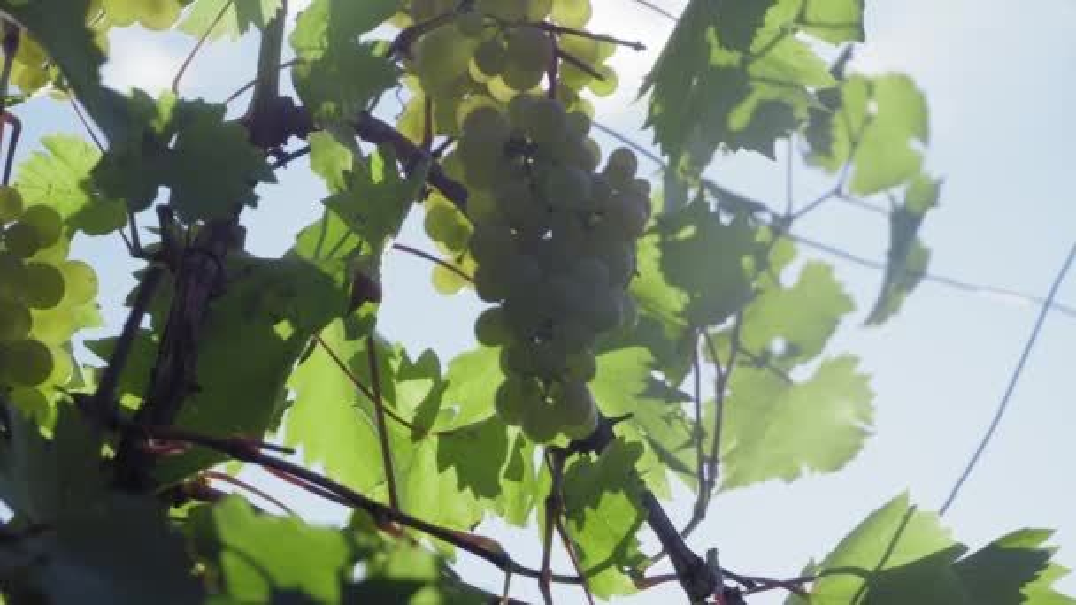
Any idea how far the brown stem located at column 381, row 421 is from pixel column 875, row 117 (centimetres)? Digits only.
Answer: 43.5
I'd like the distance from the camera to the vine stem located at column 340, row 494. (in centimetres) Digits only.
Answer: 90.8
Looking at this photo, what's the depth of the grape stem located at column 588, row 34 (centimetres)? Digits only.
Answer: 102.8
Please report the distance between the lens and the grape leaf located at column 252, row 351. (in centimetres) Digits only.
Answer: 96.5
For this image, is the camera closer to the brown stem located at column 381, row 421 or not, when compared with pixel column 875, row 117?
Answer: yep
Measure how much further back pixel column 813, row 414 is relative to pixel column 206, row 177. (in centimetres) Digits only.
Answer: 20.3
